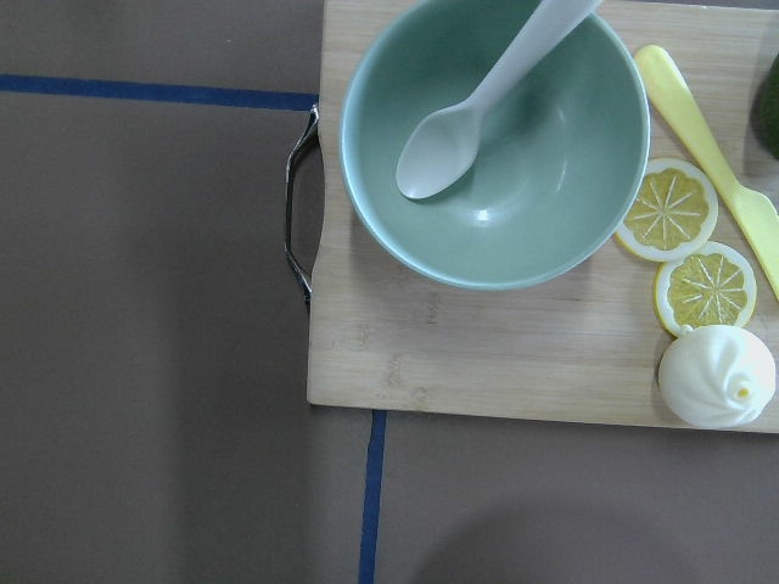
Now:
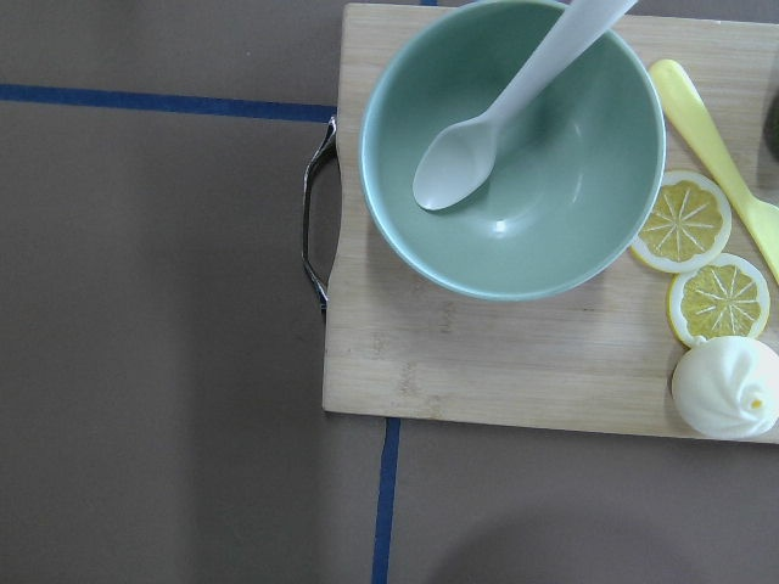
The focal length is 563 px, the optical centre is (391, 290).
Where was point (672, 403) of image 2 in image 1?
[659, 393]
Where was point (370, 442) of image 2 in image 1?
[356, 435]
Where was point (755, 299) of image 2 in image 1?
[741, 288]
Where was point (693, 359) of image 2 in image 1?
[679, 348]
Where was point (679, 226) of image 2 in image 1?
[666, 215]
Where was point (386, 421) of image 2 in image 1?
[372, 413]
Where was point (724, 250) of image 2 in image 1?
[711, 238]
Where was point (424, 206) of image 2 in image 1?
[407, 195]
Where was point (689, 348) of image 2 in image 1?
[676, 337]
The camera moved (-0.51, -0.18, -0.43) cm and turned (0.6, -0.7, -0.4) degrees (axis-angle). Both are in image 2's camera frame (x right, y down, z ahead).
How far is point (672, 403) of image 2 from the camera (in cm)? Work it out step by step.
Same point in image 1: (659, 393)
Lens distortion: small
Corrected for the turn = (659, 393) rotated by (-0.6, 0.7, 0.4) degrees = (667, 402)
Shift in x = 667 - 672 = -5 px, too small to triangulate
Depth by eye ≈ 33.4 cm
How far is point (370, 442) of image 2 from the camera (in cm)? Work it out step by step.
Same point in image 1: (356, 435)
Lens distortion: small
Corrected for the turn = (356, 435) rotated by (-0.6, 0.7, 0.4) degrees = (362, 441)
Shift in x = 362 - 370 = -8 px, too small to triangulate
Depth by eye ≈ 35.6 cm
